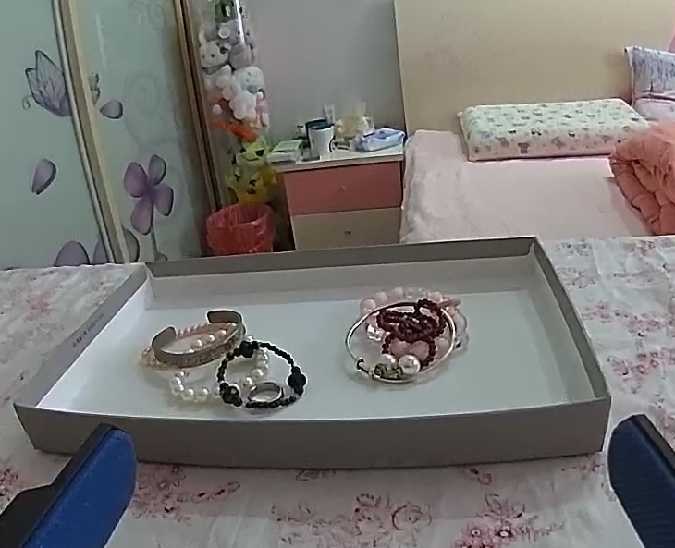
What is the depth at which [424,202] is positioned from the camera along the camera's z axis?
153.7 cm

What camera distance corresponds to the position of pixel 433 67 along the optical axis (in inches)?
83.00

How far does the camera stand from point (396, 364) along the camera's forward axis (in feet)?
1.10

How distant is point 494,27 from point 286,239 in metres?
1.19

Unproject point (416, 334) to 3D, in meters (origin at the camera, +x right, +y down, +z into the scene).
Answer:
(0.049, 0.037, 0.352)

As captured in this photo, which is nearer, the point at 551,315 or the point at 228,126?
the point at 551,315

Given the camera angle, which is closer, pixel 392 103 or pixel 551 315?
pixel 551 315

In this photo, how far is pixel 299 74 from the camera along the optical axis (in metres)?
2.27

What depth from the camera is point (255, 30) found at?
7.256 feet

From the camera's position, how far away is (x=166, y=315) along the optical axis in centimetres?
45.1

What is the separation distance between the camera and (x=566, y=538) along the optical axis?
21.1cm

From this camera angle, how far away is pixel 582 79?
2.02 metres

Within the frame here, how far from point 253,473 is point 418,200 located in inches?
53.23

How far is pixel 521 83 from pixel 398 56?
50.5cm

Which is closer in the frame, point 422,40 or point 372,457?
point 372,457

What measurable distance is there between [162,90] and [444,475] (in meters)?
2.09

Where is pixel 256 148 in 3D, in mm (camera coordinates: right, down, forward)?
(-324, -497, 2220)

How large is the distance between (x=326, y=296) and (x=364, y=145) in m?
1.73

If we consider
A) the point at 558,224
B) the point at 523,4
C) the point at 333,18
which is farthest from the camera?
the point at 333,18

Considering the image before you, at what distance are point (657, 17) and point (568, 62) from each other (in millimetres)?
452

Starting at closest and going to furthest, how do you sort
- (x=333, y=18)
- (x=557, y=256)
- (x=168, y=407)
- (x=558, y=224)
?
(x=168, y=407) → (x=557, y=256) → (x=558, y=224) → (x=333, y=18)

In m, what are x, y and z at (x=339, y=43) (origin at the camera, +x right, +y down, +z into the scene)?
(0.001, -0.934, 2.192)

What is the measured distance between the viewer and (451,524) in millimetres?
232
